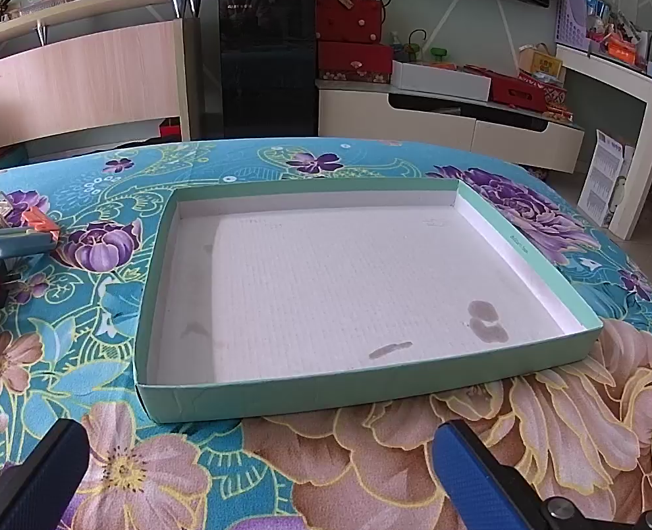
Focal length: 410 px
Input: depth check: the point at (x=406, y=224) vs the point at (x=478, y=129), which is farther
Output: The point at (x=478, y=129).
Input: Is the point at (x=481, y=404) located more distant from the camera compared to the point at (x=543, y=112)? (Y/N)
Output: N.
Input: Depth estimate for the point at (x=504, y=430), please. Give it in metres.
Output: 0.20 metres.
